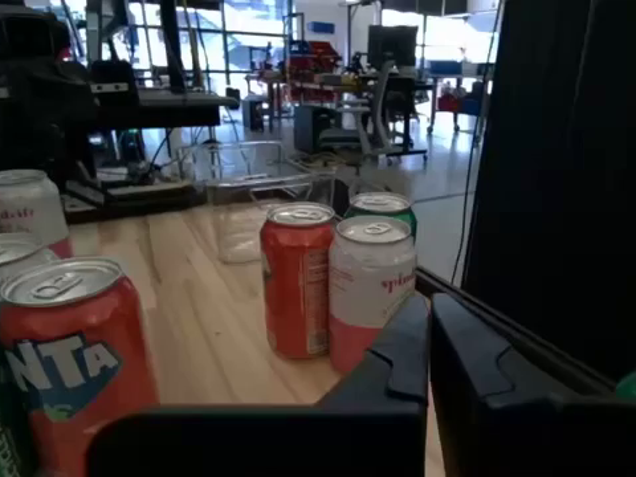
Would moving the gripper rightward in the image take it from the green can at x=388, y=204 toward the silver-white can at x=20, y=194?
no
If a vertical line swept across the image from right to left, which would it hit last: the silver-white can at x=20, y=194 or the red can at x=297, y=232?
the silver-white can
